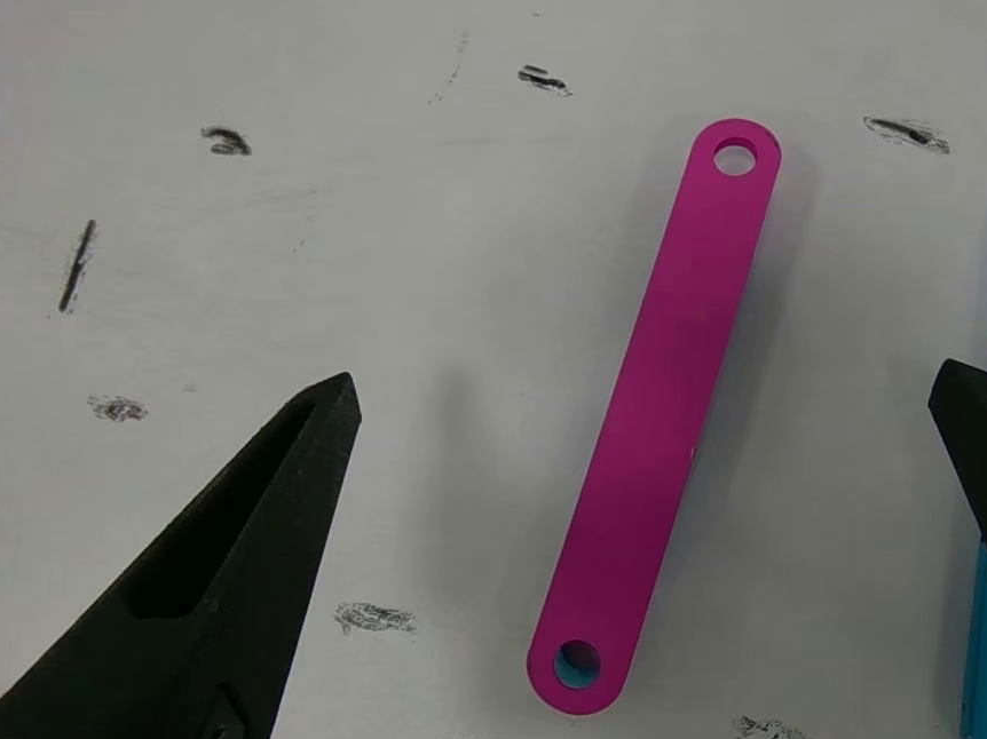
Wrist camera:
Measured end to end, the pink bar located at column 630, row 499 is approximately 5.1 inches.
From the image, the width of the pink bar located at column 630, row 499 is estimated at 0.8 inches.
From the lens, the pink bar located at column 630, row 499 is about 5.9 inches away.
